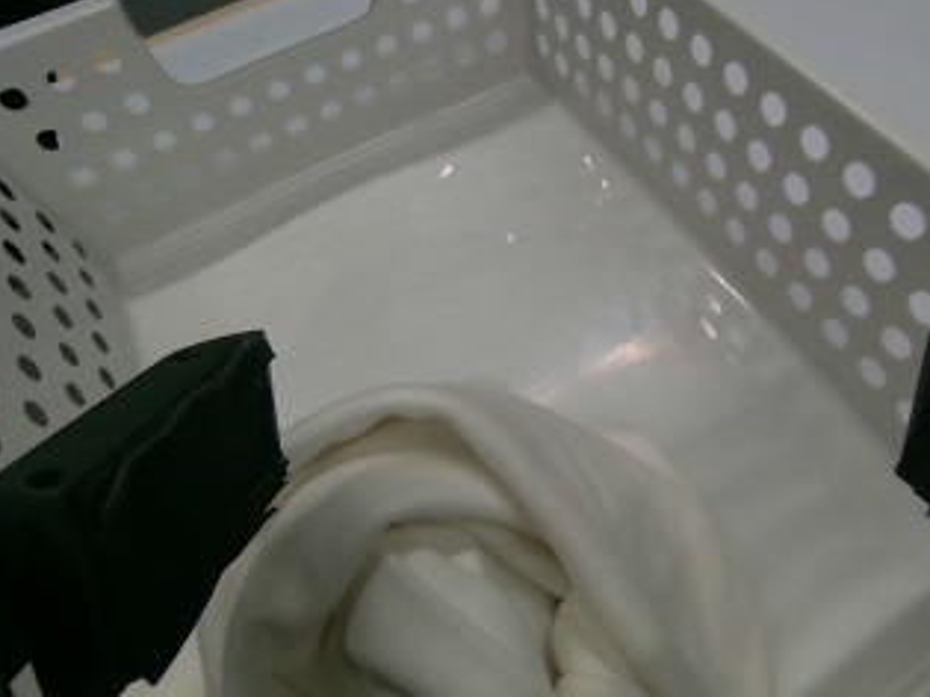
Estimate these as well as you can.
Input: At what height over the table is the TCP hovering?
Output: I'd estimate 8.7 cm.
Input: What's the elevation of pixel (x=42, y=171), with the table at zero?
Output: It's 4.1 cm up.
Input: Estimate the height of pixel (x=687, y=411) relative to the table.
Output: It's 0.0 cm up.
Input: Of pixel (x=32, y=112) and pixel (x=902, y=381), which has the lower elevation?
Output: Pixel (x=902, y=381) is lower.
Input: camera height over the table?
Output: The camera is at 18.6 cm.
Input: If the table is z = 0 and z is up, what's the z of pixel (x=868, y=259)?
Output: It's 5.0 cm up.
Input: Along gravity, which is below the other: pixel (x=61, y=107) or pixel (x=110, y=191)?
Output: It's pixel (x=110, y=191).
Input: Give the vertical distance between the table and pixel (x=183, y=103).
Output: Its height is 4.2 cm.
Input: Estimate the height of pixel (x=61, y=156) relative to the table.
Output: It's 4.2 cm up.
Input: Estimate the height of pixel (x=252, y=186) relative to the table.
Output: Its height is 0.0 cm.
